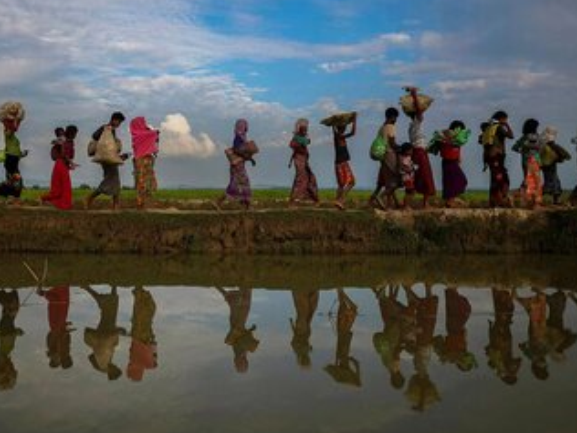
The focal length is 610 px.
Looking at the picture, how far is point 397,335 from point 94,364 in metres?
2.81

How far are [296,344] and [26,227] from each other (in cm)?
871

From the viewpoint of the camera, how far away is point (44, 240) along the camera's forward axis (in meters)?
12.3

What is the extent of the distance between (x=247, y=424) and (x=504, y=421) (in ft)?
5.09

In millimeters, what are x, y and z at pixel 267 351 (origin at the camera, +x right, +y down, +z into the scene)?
(-196, 1160, 5348)

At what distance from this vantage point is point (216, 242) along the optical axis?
12720 millimetres

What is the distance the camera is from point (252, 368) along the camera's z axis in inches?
192

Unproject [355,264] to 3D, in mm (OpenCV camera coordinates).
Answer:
(1207, 867, 11543)

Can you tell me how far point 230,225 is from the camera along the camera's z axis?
41.9 ft

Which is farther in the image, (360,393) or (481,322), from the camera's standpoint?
(481,322)

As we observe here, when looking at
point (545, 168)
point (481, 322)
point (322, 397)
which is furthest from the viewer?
point (545, 168)

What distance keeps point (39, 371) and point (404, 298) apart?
4734 millimetres

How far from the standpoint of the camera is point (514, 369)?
4982 millimetres

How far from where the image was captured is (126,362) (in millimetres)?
4907

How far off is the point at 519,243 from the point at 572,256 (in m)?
1.02

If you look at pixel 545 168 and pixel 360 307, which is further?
pixel 545 168

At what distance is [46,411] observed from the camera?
3.77m

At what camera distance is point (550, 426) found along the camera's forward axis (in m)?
3.84

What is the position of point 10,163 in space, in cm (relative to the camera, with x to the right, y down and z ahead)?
(-680, -128, 1423)

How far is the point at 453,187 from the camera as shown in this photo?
15157 millimetres

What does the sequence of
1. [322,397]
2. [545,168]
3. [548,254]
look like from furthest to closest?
[545,168] → [548,254] → [322,397]

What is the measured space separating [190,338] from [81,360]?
3.68 feet

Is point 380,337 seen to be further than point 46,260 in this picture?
No
